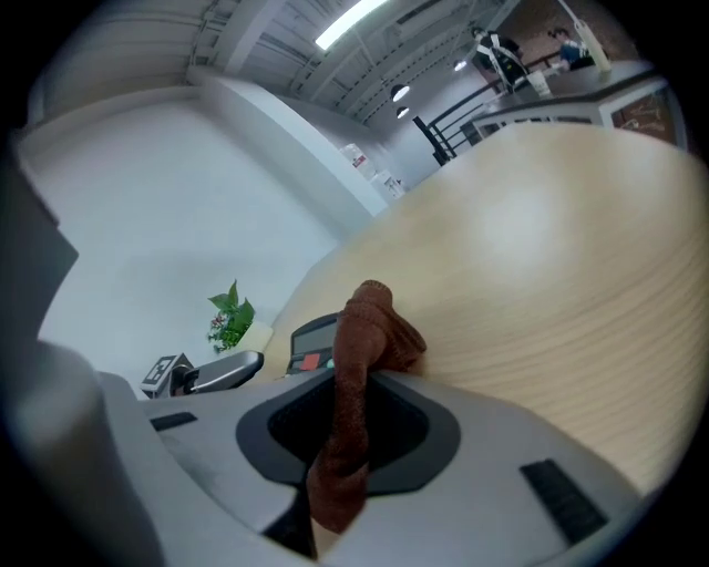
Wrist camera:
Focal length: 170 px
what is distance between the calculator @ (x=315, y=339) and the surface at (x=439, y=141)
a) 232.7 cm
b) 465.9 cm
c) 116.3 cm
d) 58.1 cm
b
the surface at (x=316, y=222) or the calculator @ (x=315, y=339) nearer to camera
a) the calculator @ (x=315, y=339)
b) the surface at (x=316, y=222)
a
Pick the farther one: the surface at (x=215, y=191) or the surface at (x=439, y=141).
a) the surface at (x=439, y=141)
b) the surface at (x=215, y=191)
a
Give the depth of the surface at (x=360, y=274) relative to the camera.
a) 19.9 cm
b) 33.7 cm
b
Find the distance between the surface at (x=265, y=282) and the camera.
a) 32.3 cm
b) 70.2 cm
b
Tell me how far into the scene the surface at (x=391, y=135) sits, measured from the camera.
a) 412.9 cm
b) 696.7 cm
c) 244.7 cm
a
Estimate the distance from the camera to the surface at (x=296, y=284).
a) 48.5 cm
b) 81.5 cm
b
